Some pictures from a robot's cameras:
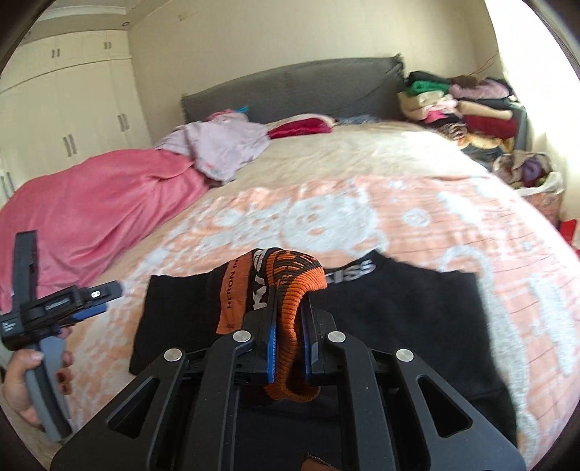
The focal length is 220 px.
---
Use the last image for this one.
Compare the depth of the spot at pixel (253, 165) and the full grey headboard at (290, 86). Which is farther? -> full grey headboard at (290, 86)
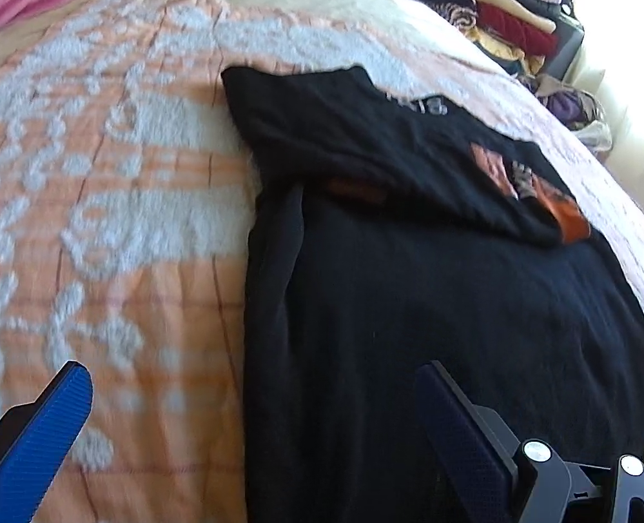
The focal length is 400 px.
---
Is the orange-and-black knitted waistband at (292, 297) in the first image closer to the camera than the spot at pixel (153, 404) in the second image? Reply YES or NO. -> YES
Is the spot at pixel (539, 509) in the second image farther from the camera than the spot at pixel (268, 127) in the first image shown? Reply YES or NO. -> NO
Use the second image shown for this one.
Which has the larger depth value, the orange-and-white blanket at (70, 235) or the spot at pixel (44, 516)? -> orange-and-white blanket at (70, 235)
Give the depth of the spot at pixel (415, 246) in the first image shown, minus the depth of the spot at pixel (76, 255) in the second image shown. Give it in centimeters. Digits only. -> 15.2
